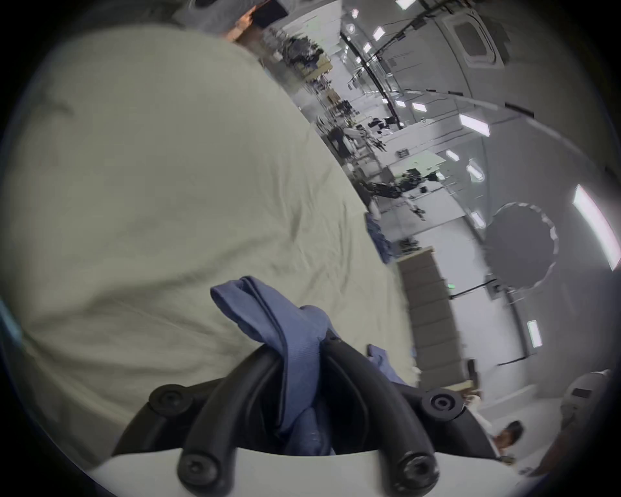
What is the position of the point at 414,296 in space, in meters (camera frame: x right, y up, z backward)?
(0.831, -0.375, -1.298)

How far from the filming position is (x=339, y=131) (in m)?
3.47

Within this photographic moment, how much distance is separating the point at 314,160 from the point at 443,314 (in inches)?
52.08

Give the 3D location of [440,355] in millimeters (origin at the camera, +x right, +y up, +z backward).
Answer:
(875, -717, -905)

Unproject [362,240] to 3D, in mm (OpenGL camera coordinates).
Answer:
(222, 37, -763)

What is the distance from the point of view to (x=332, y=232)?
49.6 centimetres

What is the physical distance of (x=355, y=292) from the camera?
1.614 ft

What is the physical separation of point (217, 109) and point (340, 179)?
68.0 centimetres

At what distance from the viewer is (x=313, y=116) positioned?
352.0 cm

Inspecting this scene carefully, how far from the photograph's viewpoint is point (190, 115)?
0.19 m

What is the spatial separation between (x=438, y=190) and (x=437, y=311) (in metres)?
3.15

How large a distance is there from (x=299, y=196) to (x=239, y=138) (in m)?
0.18

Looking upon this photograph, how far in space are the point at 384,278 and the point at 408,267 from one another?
2.518ft

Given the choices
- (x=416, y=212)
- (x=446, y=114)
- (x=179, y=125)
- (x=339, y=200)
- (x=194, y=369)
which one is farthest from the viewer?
(x=446, y=114)

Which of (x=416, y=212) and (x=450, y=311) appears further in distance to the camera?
(x=416, y=212)

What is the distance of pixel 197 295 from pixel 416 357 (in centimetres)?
139.9

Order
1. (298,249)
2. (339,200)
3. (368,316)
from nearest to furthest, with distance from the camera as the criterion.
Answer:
(298,249)
(368,316)
(339,200)

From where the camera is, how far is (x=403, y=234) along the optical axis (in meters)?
3.07

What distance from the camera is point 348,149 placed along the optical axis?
365.3cm

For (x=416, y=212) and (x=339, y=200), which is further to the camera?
(x=416, y=212)

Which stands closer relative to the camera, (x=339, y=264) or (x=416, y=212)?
(x=339, y=264)

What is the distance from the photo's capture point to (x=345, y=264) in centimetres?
49.3

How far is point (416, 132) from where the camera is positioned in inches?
185.89
